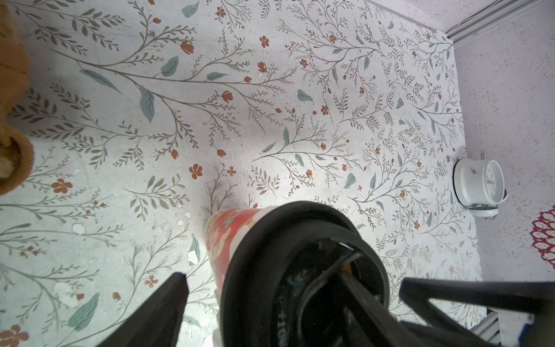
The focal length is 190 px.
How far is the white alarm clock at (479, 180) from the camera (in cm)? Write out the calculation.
True size ≈ 12.6 cm
Edges: (479, 160), (479, 216)
Size in pixels = 216 − 160 = 56 px
Distance from the camera = focal length × true size ÷ size in pixels = 190 × 12.6 ÷ 56 = 42.8 cm
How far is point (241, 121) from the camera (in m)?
0.249
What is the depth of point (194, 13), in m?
0.233
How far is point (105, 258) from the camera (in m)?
0.191
